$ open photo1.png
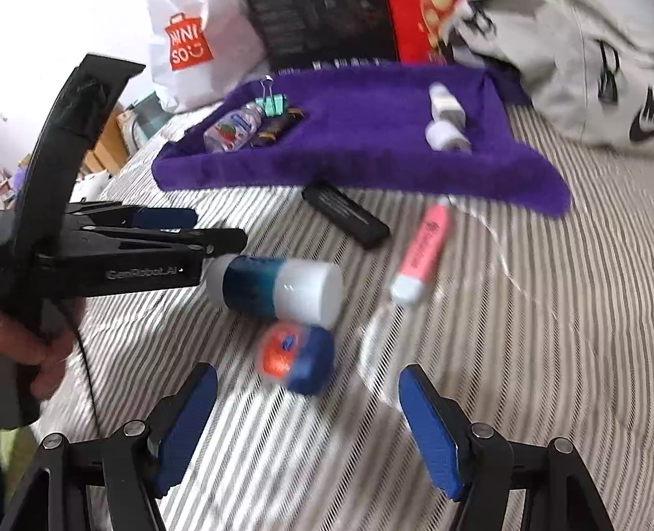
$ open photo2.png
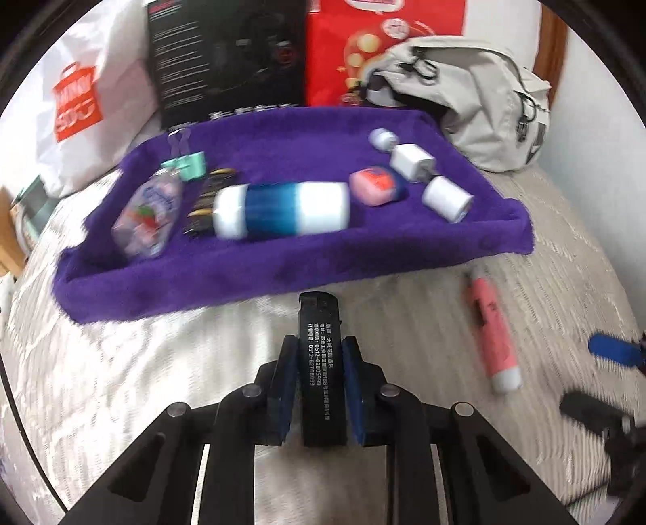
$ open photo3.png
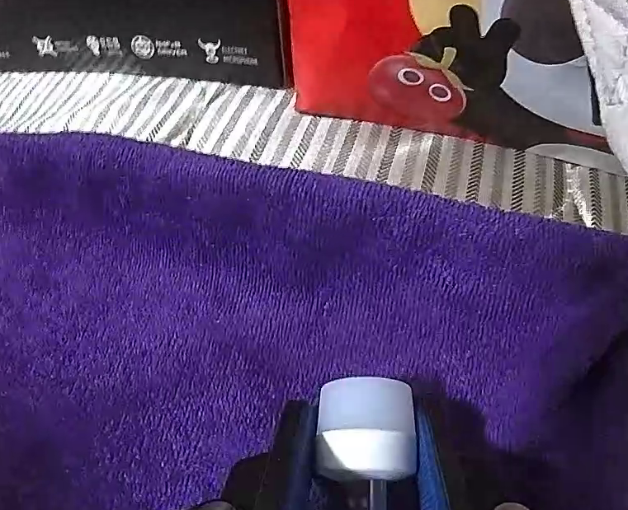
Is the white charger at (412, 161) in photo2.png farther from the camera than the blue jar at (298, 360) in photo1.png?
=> Yep
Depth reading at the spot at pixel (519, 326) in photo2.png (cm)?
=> 13.3 centimetres
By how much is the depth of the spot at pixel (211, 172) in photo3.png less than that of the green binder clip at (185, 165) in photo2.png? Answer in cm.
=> 6.0 centimetres
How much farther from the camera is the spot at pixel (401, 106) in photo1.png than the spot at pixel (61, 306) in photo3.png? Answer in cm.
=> 15.2 centimetres
